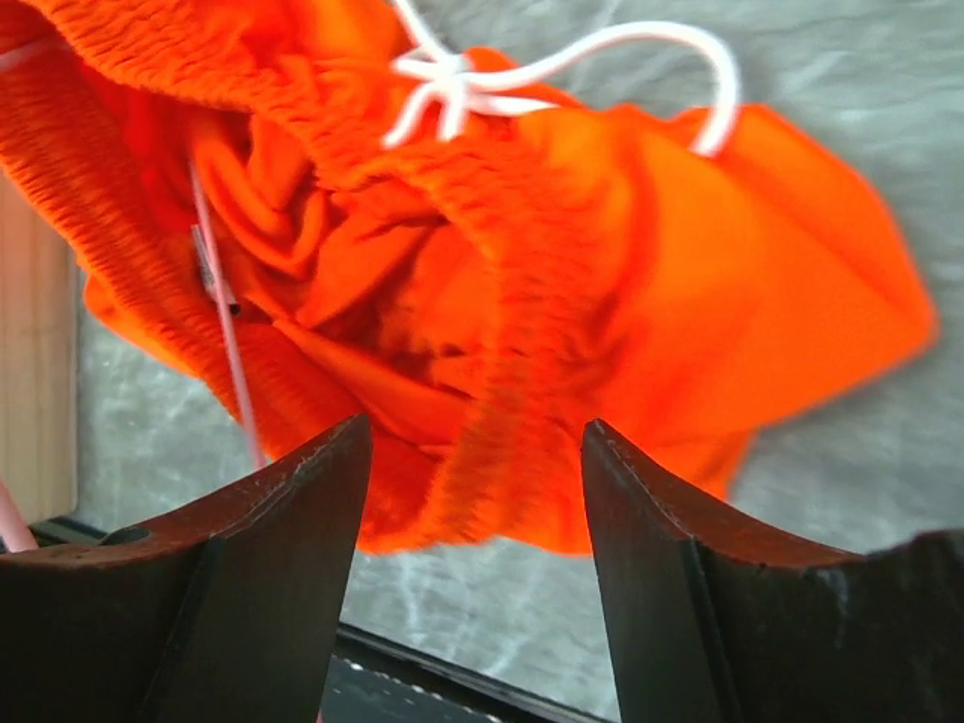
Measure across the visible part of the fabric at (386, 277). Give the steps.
True size ≈ 29.7 cm
Edges: (89, 277), (918, 277)
Size in pixels = 918 − 89 = 829 px
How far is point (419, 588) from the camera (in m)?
0.29
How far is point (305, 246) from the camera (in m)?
0.27
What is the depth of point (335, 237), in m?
0.27
